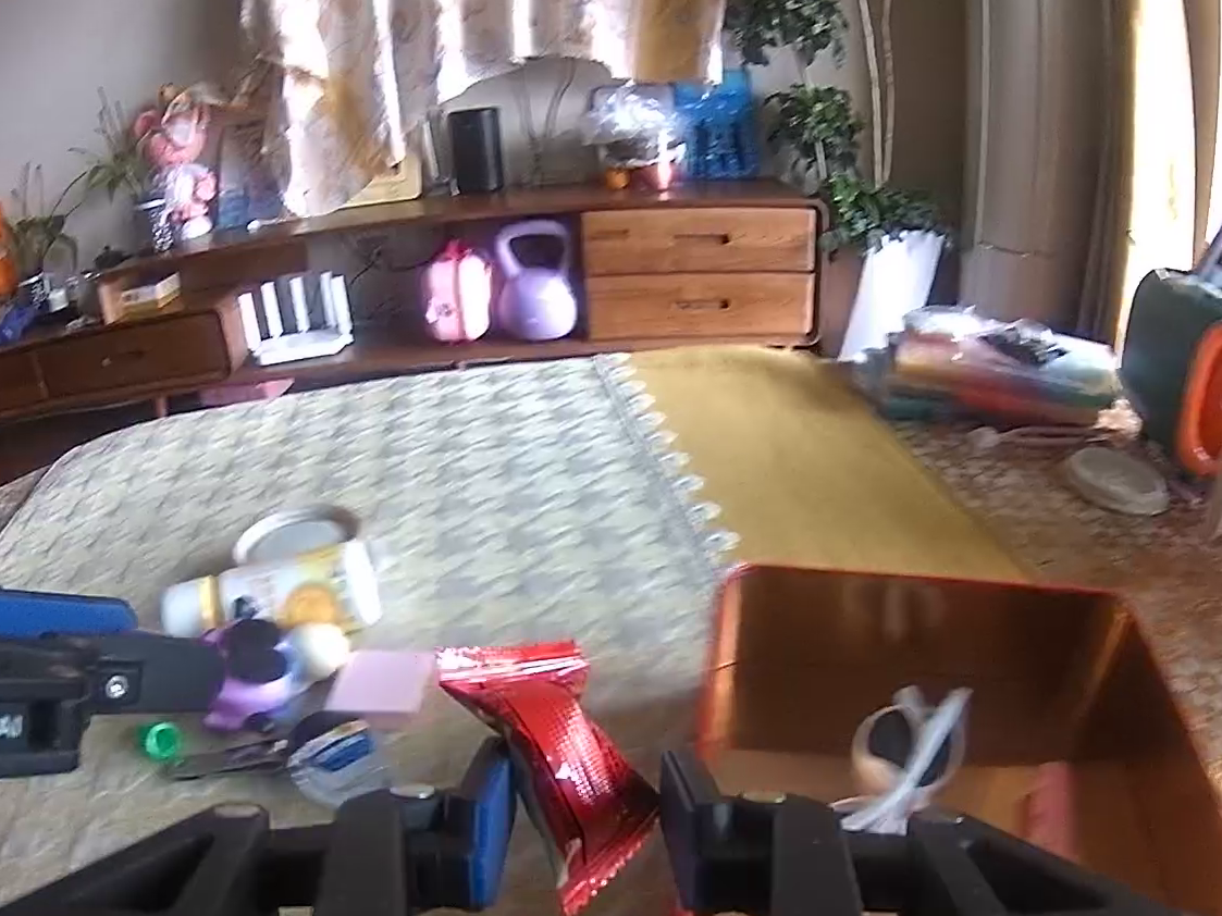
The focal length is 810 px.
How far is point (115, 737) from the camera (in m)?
0.339
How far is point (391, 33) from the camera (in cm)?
150.4
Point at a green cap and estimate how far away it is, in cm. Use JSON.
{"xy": [158, 738], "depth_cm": 32.9}
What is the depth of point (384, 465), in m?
0.558
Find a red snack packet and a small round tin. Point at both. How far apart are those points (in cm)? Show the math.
Red snack packet: pixel (577, 754), depth ≈ 13.1 cm
Small round tin: pixel (332, 754), depth ≈ 31.0 cm
Gap across the image ≈ 11.1 cm
Depth gap = 31.0 - 13.1 = 17.9 cm
Straight-line distance = sqrt(gap across the image^2 + depth gap^2) = sqrt(11.1^2 + 17.9^2) = 21.1 cm
